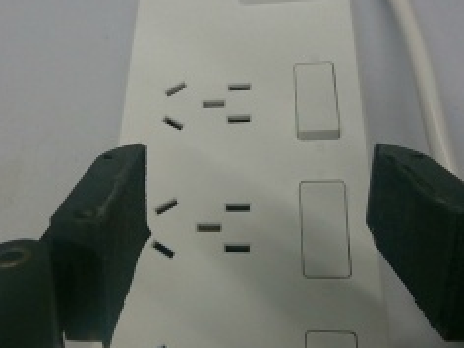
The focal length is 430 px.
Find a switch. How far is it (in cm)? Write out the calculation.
Position in the image: (317, 103)
Opposite edges: (298, 102), (337, 100)
Apparent size = sqrt((337 - 298)**2 + (102 - 100)**2) = 39 px
Real size ~ 1.3 cm
Distance from the camera = focal length * real size / apparent size = 430 * 1.3 / 39 = 14.3 cm
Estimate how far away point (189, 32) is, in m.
0.165
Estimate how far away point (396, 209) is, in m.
0.087
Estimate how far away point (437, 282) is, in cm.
7.5
